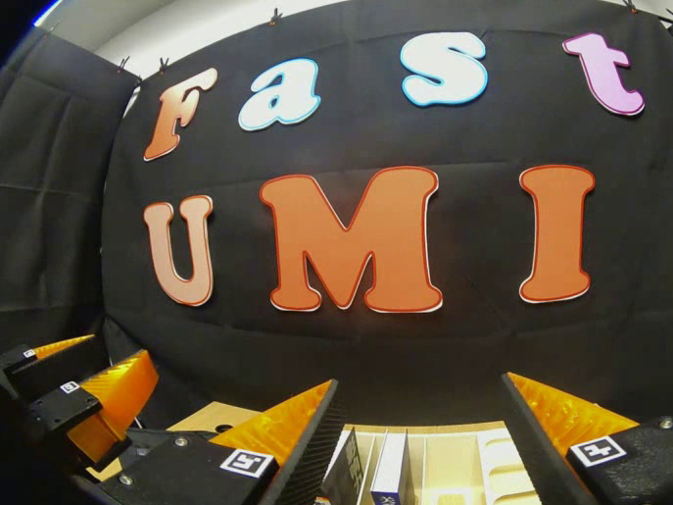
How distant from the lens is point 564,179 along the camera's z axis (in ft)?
1.502

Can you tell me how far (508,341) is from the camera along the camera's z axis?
0.547 m

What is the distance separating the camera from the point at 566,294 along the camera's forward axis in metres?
0.490

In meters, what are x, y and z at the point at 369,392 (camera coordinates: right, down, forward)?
(0.062, 0.373, 0.671)

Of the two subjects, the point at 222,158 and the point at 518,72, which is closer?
the point at 518,72

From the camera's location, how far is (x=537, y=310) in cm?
51.7

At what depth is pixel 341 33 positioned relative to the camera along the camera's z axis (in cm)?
59.7

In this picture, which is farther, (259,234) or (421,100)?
(259,234)

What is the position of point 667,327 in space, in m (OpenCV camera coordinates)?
(0.757, 0.220, 0.403)

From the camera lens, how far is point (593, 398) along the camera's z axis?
0.503m

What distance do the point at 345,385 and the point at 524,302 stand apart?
45.6cm

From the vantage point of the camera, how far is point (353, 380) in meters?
0.674

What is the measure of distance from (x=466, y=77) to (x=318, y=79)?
325 millimetres

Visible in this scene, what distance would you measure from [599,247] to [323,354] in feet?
2.112

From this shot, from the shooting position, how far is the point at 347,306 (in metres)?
0.627

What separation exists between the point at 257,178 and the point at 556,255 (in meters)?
0.643

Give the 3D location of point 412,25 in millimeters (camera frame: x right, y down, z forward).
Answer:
(137, -601, 534)

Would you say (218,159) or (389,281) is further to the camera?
(218,159)

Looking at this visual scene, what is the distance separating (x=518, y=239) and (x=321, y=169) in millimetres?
413

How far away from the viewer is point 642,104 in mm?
364

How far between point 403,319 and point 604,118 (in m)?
0.649
